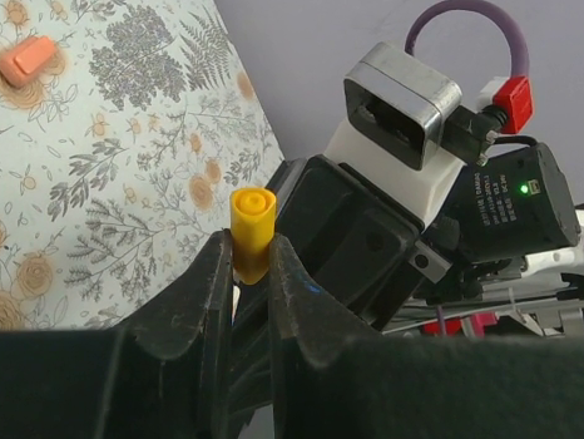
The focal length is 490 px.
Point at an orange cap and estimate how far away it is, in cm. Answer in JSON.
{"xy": [20, 64], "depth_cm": 34.0}
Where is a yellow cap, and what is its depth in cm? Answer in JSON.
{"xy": [252, 205], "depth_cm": 13.0}
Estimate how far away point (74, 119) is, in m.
0.394
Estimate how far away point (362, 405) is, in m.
0.037
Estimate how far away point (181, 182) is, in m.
0.497
